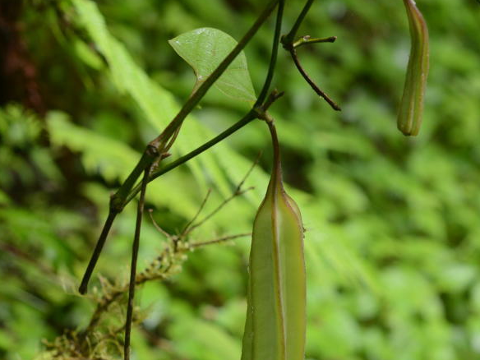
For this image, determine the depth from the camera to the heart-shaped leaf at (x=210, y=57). The heart-shaped leaf at (x=210, y=57) sits about 38.0 centimeters away.
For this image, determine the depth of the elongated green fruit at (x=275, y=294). The elongated green fruit at (x=275, y=294) sits about 33.2 centimeters away.
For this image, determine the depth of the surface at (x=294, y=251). The surface at (x=294, y=251) sits about 33.4 centimeters away.
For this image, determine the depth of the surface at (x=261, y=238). The surface at (x=261, y=238) sits about 33.2 centimeters away.
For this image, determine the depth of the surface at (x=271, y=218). The surface at (x=271, y=218) sits about 33.3 centimeters away.
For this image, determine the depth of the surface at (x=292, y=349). The surface at (x=292, y=349) sits about 33.5 centimeters away.
